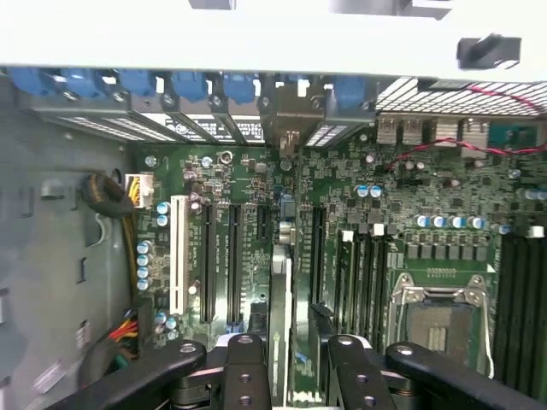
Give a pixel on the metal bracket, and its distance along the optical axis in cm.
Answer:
(287, 128), 16.1 cm

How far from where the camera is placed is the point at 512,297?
25.4cm

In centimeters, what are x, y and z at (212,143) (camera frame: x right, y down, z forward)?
(-4.4, -4.8, 24.5)

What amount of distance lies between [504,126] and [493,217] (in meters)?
0.066

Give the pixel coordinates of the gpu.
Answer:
(280, 290)

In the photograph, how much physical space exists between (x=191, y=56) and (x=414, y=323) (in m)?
0.244

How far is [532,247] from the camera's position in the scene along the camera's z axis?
0.817 feet

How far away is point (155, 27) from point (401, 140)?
0.623 ft

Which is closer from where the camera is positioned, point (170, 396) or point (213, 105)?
point (170, 396)

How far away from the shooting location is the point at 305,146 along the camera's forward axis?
0.772 ft

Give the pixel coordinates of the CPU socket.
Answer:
(441,316)

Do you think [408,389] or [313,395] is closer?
[408,389]

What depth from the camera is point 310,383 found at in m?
0.261

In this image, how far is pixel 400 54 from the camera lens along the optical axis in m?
0.098

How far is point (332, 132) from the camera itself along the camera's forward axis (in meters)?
0.178

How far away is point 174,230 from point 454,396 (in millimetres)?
198

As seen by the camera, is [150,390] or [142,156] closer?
[150,390]

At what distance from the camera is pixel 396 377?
0.307 ft

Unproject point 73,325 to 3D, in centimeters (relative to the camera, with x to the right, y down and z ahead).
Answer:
(-11.3, 6.6, 18.8)

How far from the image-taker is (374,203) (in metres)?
0.250
